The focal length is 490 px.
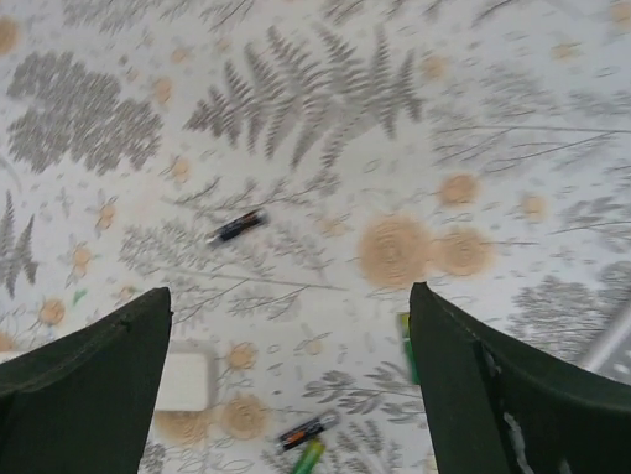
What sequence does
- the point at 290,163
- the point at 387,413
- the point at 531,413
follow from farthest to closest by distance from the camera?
the point at 290,163, the point at 387,413, the point at 531,413

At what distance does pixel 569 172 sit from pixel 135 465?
285 mm

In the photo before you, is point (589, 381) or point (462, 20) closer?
point (589, 381)

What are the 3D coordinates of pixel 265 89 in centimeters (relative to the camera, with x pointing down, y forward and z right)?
(-9.9, 32.5, -3.4)

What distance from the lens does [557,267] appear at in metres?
0.294

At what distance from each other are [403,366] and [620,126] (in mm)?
194

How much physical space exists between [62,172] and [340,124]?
7.88 inches

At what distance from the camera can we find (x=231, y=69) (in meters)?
0.330

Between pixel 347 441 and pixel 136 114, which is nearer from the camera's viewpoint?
pixel 347 441

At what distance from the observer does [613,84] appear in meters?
0.300

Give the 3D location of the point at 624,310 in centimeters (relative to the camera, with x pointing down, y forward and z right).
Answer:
(4.2, 28.6, 17.8)

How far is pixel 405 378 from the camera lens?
299 millimetres

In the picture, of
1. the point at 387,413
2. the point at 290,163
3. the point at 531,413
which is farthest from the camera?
the point at 290,163

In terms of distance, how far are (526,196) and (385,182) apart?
0.279ft

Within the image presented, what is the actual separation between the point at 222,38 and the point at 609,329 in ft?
1.002

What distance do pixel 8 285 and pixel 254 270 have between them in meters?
0.182

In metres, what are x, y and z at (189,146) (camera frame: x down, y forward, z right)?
(-0.062, 0.328, -0.086)

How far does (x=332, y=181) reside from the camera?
31.5 cm

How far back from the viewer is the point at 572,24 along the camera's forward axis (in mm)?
306

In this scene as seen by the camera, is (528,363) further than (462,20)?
No

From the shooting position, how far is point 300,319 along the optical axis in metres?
0.310

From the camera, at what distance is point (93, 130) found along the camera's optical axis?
338 mm

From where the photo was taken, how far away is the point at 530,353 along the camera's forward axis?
0.096m
